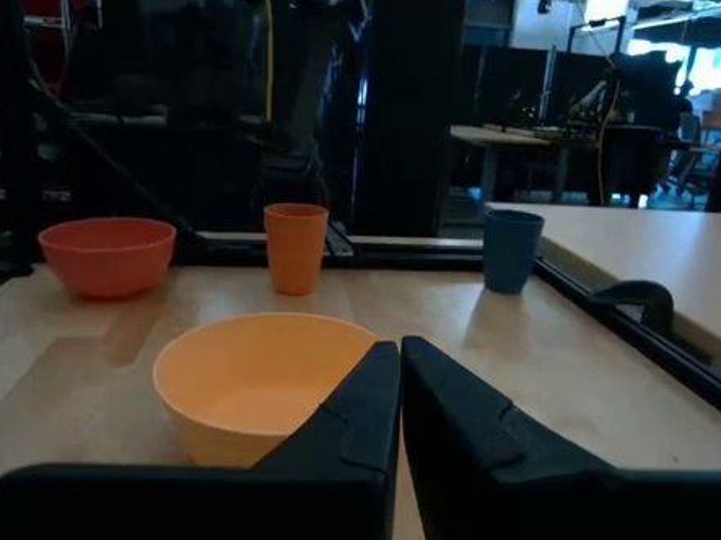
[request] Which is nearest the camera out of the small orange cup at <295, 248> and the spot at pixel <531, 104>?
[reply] the small orange cup at <295, 248>
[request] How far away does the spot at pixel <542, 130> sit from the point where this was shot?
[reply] approximately 378.5 cm
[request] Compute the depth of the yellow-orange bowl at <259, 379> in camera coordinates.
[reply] approximately 43.2 cm
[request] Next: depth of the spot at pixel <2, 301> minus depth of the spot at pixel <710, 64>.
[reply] approximately -359.4 cm
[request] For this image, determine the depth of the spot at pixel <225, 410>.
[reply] approximately 40.1 cm
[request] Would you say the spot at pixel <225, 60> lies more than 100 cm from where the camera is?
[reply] no
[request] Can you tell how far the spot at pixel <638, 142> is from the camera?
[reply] approximately 370.6 cm
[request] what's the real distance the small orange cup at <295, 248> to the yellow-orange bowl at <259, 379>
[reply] approximately 23.4 cm
